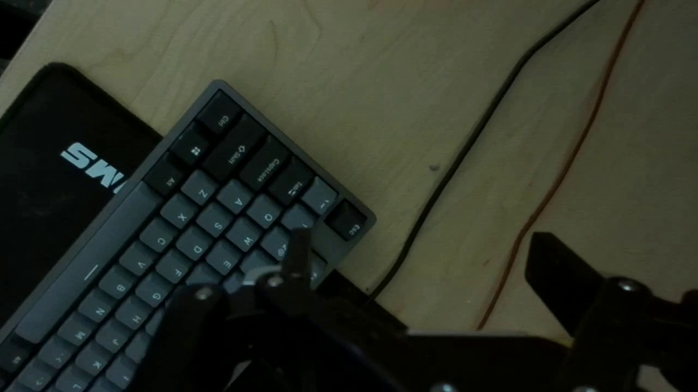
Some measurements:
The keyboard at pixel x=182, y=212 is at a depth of 237 mm.
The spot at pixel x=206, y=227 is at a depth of 239 mm.
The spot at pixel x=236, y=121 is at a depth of 236 mm.
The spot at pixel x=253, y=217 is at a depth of 240 mm.
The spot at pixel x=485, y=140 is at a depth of 283 mm.
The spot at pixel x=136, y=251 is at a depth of 237 mm.
